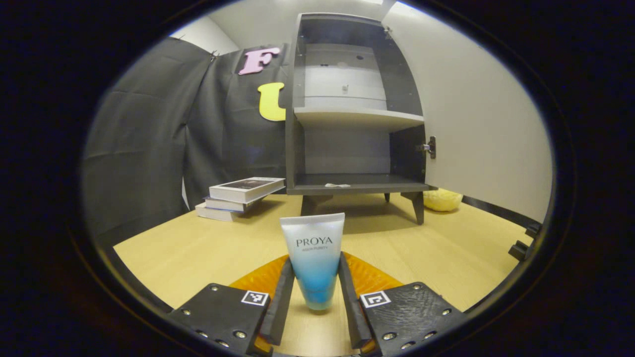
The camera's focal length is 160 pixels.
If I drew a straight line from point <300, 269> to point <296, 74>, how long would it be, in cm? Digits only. 33.0
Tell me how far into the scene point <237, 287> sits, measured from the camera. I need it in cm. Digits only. 6.8
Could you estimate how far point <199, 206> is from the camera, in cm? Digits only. 29.8
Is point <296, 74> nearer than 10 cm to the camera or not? Nope
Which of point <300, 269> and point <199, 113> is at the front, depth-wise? point <300, 269>
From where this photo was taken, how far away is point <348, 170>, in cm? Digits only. 41.4
